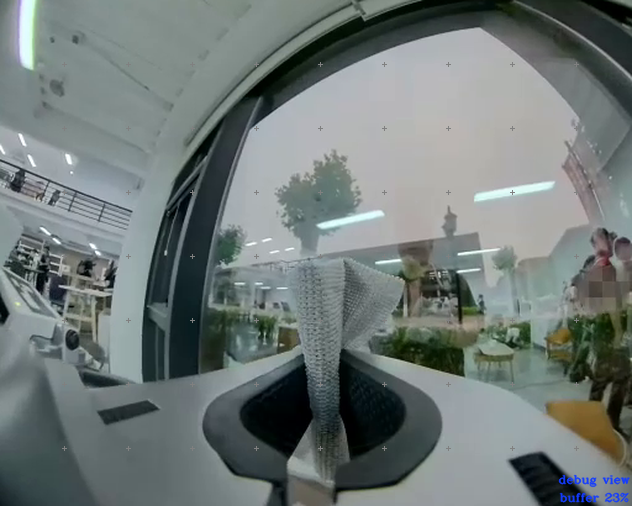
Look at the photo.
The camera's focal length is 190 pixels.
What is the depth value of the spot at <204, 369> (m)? Roughly 0.638 m.
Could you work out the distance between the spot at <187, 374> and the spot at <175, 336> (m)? Around 0.162 m.
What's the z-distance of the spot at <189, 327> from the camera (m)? The camera is 0.639 m from the spot at <189, 327>.
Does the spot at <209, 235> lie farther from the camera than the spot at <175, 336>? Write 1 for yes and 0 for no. 1
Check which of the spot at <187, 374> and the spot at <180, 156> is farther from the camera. It's the spot at <180, 156>.
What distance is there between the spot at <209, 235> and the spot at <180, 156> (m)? I get 1.263 m.
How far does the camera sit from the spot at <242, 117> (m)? That's 0.933 m.
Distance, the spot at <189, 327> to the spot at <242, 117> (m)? Approximately 1.124 m.
